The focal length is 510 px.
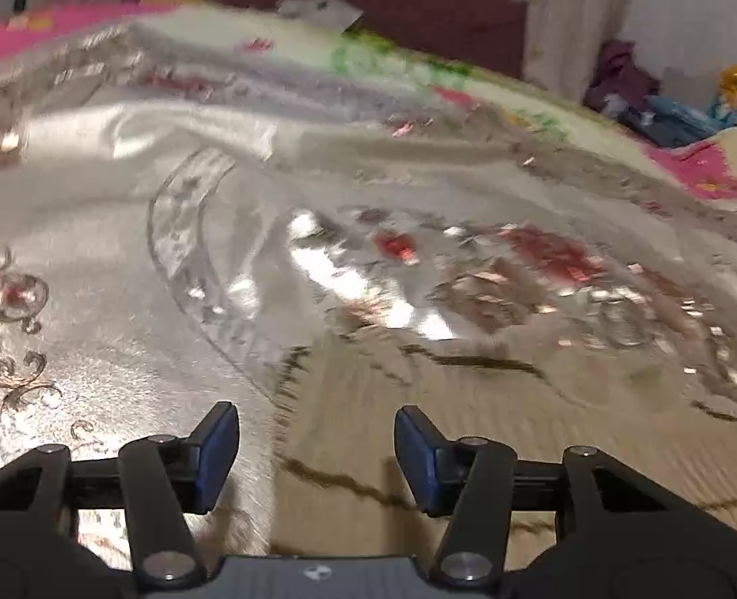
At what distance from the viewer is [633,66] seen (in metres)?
1.68

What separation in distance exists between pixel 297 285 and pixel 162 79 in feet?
1.32

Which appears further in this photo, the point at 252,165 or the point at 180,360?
the point at 252,165

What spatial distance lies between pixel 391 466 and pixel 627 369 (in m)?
0.20

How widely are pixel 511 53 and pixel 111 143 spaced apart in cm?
183.1

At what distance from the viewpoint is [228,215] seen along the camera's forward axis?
0.989ft

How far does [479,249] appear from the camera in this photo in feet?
1.24

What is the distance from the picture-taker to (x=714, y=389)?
0.33 m

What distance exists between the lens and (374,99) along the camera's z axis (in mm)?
664

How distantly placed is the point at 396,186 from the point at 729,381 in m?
0.34

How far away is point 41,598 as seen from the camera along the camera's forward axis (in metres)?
0.04

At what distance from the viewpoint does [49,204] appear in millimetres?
254

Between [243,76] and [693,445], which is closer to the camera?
[693,445]

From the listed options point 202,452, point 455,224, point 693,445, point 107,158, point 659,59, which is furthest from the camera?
point 659,59

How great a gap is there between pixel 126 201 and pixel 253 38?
0.72 metres

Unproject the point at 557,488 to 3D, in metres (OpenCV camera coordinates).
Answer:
(0.039, 0.038, 0.093)

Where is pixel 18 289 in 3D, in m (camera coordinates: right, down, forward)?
(-0.159, -0.004, 0.192)

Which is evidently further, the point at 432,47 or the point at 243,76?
the point at 432,47

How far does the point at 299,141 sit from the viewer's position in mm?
422

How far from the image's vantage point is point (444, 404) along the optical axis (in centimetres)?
22.8

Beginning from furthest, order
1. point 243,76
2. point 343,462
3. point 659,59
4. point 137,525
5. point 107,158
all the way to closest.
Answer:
1. point 659,59
2. point 243,76
3. point 107,158
4. point 343,462
5. point 137,525

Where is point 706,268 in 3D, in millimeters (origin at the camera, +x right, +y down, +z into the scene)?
(423, -37, 530)

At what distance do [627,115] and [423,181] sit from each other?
61.51 inches
